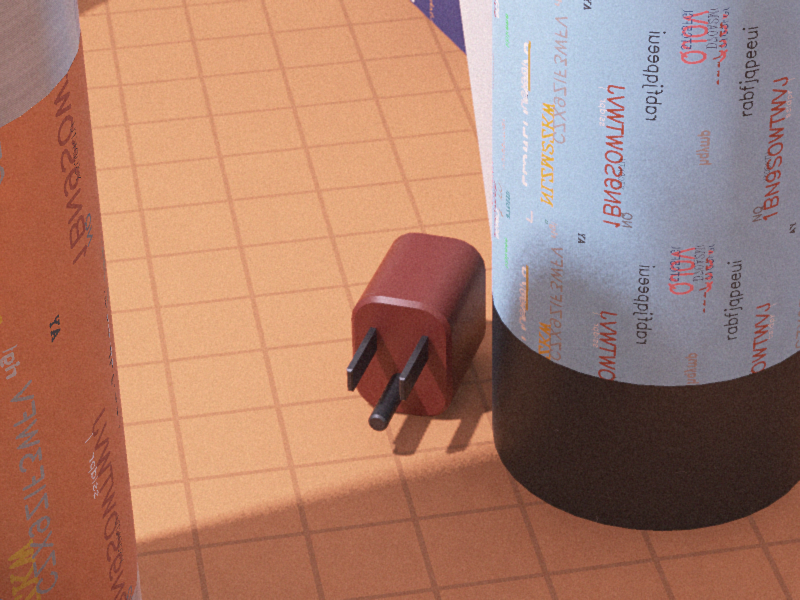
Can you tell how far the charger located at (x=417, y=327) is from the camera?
Roughly 54.7 cm
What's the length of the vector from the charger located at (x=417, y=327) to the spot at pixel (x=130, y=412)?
Roughly 7.5 cm
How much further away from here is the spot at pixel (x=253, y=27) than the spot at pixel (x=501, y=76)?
Roughly 24.5 cm
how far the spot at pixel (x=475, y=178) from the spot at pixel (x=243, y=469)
Roughly 14.4 cm
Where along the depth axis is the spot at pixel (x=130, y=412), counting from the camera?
Roughly 56.6 cm
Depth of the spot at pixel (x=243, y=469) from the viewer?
Roughly 54.6 cm
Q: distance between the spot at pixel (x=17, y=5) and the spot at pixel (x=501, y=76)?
Roughly 15.3 cm
